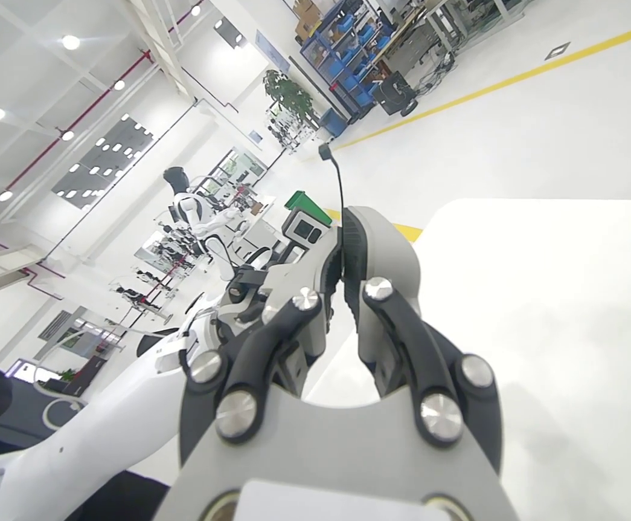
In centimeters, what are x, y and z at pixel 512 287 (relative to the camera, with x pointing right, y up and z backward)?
(26.6, -3.5, -34.3)

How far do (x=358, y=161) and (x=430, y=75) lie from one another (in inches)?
60.07

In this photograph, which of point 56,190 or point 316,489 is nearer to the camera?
point 316,489

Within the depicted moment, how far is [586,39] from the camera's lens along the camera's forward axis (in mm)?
1387

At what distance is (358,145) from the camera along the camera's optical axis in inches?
150.72

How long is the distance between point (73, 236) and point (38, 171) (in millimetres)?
1388

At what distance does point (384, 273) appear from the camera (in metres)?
0.096

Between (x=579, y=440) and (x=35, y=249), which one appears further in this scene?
(x=35, y=249)

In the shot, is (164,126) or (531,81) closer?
(531,81)

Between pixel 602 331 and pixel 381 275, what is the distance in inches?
12.19

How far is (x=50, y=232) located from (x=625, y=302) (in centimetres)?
809.1

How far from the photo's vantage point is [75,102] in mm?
5335

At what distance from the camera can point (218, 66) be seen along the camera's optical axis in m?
5.903

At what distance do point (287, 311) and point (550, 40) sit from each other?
9.554 ft

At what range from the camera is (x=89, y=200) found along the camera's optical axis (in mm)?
6017

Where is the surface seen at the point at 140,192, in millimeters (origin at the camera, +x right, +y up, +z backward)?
(-3753, 1532, -6086)

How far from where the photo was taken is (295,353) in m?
0.086

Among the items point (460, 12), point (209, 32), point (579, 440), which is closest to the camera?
point (579, 440)

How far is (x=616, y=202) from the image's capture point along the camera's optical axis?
287 mm

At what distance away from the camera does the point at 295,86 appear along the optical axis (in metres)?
4.677

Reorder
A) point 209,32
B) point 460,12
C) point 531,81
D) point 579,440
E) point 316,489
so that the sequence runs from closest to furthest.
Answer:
point 316,489
point 579,440
point 531,81
point 460,12
point 209,32

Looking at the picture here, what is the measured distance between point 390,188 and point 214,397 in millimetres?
2437

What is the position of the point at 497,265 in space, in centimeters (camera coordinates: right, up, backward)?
(27.1, -0.6, -37.7)
